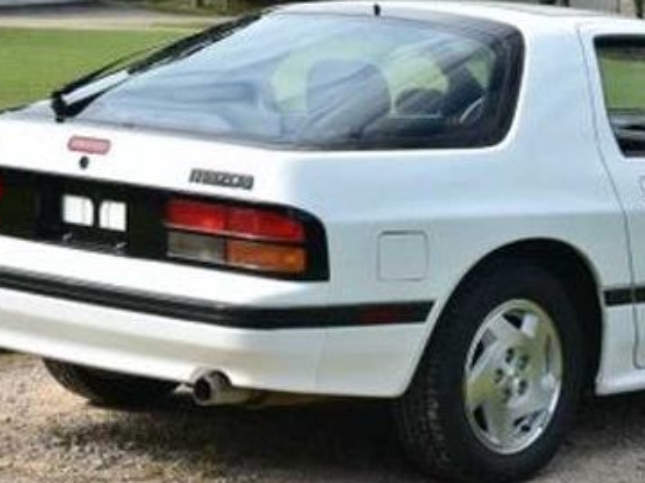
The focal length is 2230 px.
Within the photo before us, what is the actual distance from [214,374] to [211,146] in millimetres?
705

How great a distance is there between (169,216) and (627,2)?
6711cm

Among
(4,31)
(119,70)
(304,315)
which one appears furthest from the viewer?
(4,31)

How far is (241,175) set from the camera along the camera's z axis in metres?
6.54

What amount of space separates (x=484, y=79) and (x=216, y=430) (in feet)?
5.14

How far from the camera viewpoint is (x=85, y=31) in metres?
50.2

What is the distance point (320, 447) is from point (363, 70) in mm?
1297

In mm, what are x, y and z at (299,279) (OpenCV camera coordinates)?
(-67, 109, 6460)

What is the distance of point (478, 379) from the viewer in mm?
6940

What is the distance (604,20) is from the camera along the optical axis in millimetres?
7841

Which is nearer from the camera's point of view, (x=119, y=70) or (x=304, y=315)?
(x=304, y=315)

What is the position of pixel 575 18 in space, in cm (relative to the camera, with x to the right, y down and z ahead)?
(89, -78, 776)

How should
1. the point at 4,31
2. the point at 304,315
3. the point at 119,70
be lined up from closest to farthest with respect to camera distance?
the point at 304,315
the point at 119,70
the point at 4,31

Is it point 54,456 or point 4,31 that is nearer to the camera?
point 54,456

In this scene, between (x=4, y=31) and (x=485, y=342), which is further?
(x=4, y=31)

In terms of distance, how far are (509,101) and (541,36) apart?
1.19ft

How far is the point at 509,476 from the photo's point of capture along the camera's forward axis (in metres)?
7.02

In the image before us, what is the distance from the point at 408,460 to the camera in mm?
7018

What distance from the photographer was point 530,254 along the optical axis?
7.11m

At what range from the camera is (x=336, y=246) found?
21.3 feet

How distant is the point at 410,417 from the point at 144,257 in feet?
3.11

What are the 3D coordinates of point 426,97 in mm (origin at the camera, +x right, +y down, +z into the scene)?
(332, -459, 7110)

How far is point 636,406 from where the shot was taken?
8.47m
